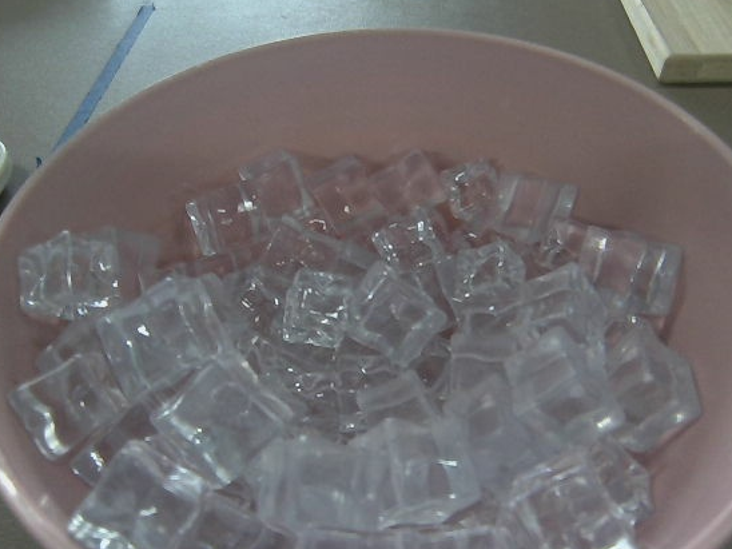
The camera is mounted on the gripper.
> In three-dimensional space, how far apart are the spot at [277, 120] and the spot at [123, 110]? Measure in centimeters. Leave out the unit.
5.4
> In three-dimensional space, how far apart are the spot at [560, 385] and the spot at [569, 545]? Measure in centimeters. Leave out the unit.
4.1
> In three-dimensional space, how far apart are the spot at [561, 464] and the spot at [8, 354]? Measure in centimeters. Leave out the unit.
14.0
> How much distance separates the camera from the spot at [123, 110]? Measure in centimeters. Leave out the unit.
20.3
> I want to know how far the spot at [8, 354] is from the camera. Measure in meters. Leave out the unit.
0.160
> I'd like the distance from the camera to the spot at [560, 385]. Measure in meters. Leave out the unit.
0.159
